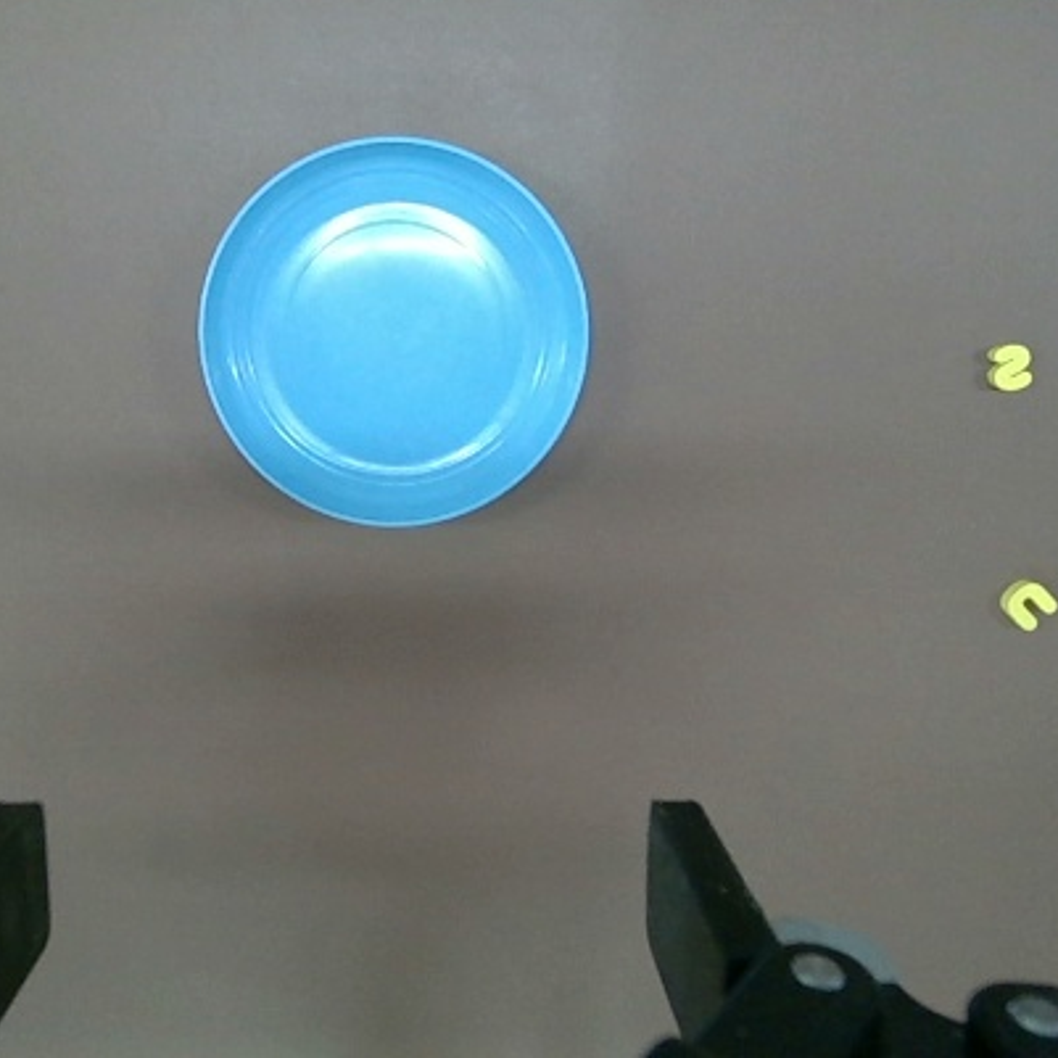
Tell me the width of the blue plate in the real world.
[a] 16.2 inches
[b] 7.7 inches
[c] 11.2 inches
b
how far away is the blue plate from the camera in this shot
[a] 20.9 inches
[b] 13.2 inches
a
